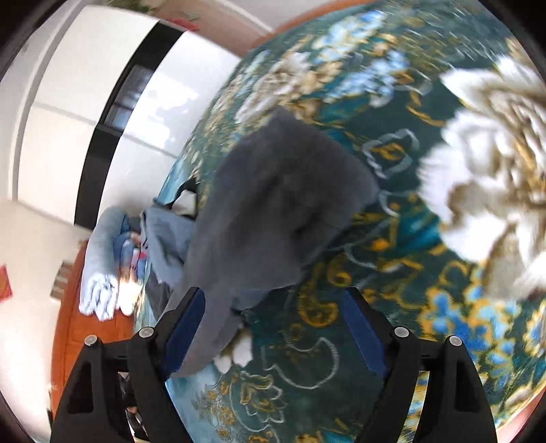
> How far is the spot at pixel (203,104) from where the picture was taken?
Somewhere near 139.5 centimetres.
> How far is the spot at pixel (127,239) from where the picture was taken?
Somewhere near 118.9 centimetres.
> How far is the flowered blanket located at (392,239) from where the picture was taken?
Somewhere near 13.6 centimetres.
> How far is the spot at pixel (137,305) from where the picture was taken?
Somewhere near 109.8 centimetres.
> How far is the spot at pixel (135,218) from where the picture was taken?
Somewhere near 136.6 centimetres.
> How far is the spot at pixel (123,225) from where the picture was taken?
Somewhere near 125.6 centimetres.
